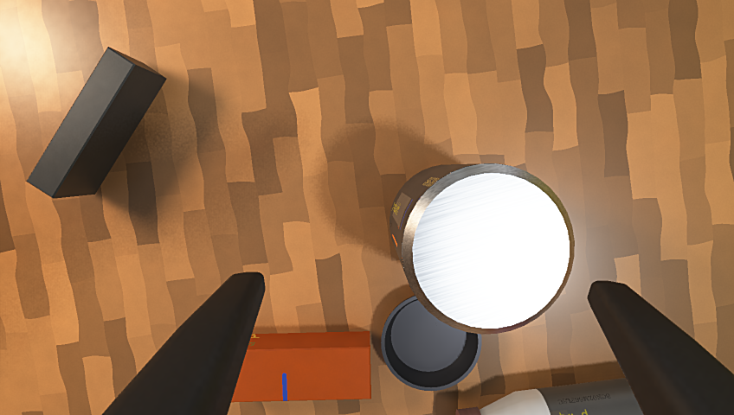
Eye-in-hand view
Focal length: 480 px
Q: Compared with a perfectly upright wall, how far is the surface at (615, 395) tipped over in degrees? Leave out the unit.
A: 27
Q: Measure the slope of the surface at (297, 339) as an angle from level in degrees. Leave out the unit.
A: 90
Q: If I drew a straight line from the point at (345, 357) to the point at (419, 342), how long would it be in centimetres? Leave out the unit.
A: 5.4
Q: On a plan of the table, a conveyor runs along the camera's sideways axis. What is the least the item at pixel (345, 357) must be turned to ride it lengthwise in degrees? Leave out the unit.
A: 1
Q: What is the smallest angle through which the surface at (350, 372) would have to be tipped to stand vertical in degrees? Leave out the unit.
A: 90
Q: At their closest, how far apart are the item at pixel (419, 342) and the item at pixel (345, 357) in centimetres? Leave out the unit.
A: 0.7
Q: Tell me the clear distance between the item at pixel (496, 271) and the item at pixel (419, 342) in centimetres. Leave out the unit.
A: 0.7
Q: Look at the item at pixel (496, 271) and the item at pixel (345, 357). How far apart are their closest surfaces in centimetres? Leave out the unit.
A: 5.1
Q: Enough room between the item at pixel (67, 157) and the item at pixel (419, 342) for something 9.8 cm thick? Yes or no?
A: Yes.
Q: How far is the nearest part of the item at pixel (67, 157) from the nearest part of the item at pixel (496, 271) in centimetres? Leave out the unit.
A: 16.2
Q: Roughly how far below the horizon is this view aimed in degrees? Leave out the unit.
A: 85
